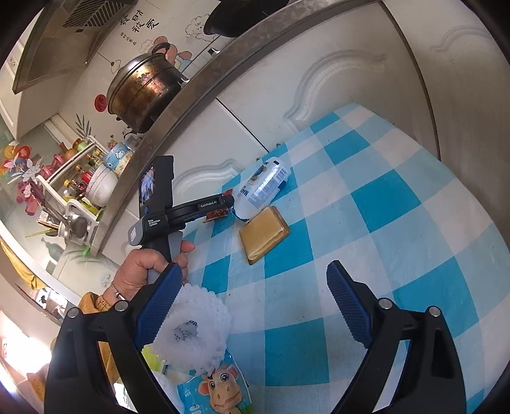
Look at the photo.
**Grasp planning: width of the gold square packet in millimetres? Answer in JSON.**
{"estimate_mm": 59}

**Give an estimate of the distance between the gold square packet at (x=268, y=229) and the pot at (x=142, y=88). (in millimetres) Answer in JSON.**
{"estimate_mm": 542}

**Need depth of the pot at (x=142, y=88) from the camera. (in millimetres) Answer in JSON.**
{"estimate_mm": 415}

